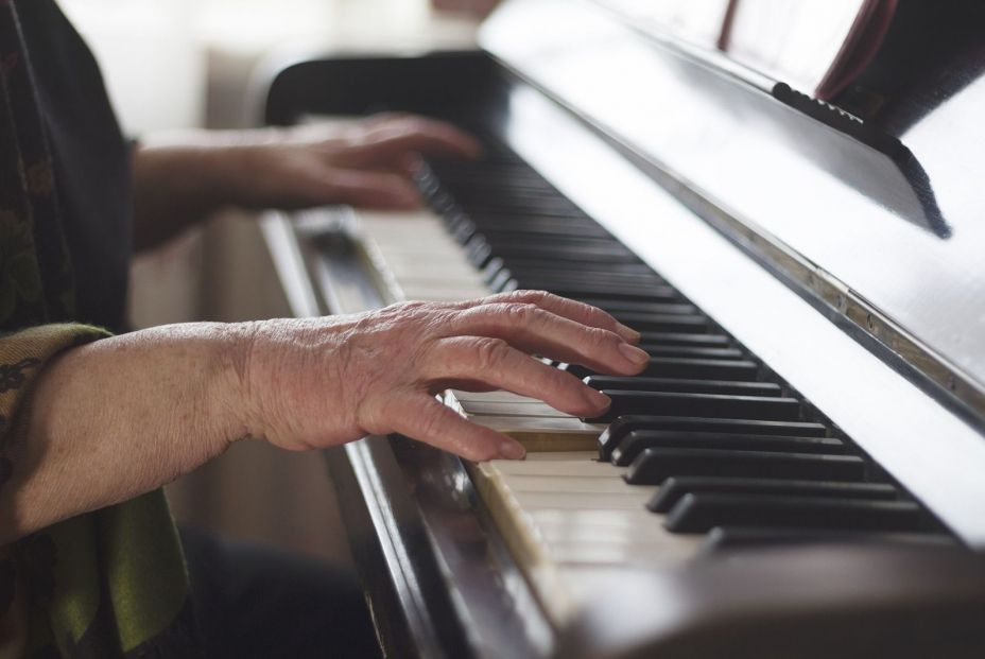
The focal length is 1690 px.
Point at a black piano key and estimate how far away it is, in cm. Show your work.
Position in the image: (791, 513)
Edges: (670, 513), (922, 515)
Size in the image = sqrt((922 - 670)^2 + (515 - 513)^2) = 252 px
True size: about 8.5 cm
Depth = focal length * true size / size in the image = 1690 * 8.5 / 252 = 57.0 cm
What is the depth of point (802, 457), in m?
0.607
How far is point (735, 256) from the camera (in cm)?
73.5
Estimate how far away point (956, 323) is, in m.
0.594
